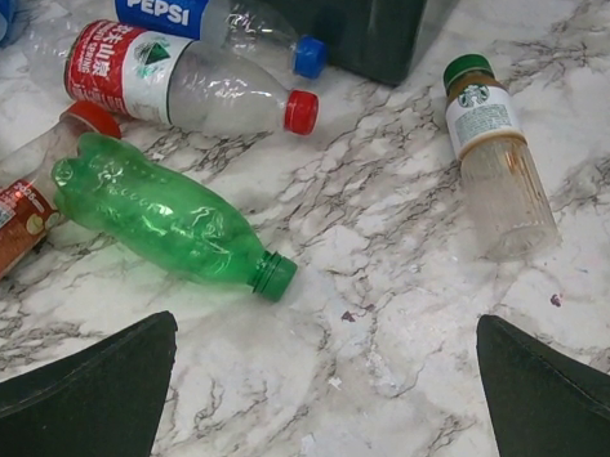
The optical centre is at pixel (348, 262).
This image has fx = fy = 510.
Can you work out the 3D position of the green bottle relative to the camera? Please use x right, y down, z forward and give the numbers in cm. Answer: [-11.4, -3.0, 30.8]
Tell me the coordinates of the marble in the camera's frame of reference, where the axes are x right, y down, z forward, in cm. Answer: [-1.4, 10.7, 31.1]
